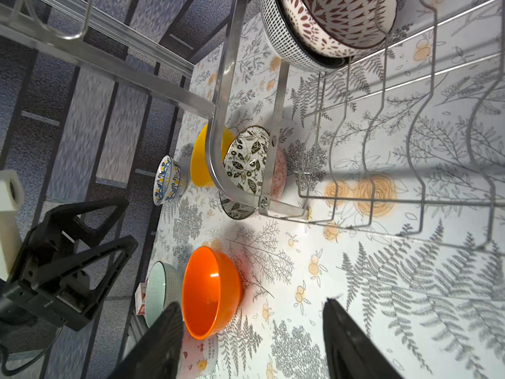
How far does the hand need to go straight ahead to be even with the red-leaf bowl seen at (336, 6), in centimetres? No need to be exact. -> 21 cm
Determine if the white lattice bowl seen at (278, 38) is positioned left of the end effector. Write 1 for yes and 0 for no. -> 0
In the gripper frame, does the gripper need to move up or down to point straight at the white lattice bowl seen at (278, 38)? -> up
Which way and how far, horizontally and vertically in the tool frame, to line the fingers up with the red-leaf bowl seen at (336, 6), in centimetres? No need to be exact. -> 8 cm right; 13 cm up
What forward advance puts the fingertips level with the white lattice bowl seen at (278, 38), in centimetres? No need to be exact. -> 16 cm
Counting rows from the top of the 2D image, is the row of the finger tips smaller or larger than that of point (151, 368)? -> smaller
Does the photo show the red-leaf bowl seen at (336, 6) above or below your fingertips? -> above
